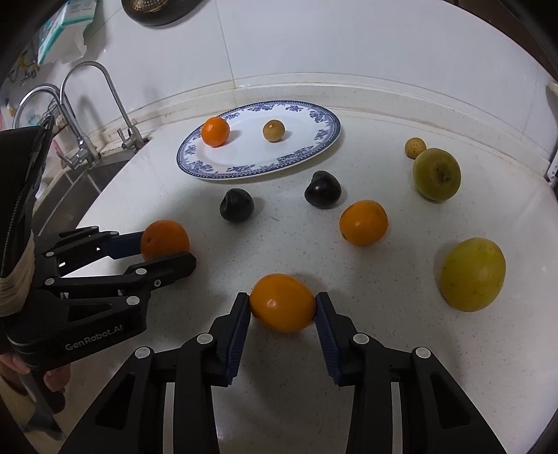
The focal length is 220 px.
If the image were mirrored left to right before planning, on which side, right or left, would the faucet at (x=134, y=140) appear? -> Right.
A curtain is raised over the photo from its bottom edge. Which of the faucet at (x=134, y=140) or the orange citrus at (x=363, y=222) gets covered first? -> The orange citrus.
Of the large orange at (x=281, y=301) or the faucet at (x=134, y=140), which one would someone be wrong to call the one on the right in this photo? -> The faucet.
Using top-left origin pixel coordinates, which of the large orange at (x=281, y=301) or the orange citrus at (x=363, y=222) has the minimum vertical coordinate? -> The orange citrus.
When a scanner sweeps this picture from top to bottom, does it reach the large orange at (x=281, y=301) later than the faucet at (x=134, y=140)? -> Yes.
